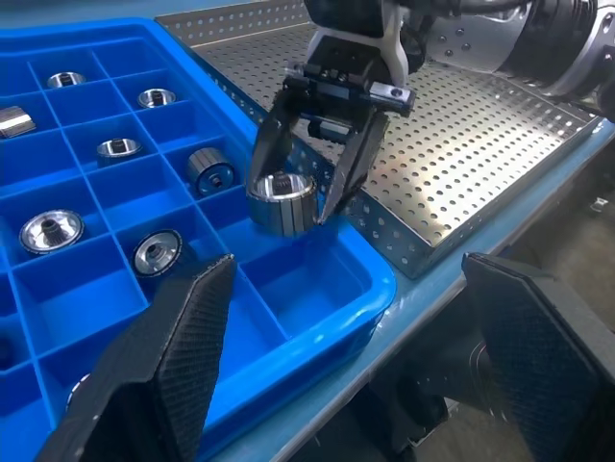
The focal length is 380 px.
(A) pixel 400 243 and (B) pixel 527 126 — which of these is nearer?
(A) pixel 400 243

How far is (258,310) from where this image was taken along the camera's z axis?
8.18 inches

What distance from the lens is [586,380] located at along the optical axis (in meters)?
0.059

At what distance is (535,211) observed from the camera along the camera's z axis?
1.175ft

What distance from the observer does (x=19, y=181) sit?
27.3 centimetres

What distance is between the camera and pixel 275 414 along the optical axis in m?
0.201

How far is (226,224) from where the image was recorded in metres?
0.270

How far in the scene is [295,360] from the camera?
0.169 metres

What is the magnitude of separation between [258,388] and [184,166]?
0.187 metres

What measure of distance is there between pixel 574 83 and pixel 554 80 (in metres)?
0.012

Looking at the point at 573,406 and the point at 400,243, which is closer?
the point at 573,406

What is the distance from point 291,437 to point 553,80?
27.5 cm

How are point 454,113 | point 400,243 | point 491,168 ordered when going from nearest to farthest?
point 400,243 → point 491,168 → point 454,113

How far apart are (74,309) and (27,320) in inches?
1.29

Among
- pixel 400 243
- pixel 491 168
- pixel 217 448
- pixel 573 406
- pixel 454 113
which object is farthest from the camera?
pixel 454 113

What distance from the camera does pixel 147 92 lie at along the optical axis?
12.85 inches

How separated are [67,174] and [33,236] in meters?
0.081

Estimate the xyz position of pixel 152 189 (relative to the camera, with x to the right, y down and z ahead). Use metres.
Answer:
(-0.116, -0.035, 0.280)

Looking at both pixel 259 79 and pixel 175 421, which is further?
pixel 259 79

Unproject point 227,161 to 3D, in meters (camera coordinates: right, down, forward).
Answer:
(-0.059, -0.055, 0.278)

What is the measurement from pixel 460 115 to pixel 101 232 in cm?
40.7

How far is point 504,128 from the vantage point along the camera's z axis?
0.444 meters

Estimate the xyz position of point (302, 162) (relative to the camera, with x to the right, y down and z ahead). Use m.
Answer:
(-0.004, -0.057, 0.291)
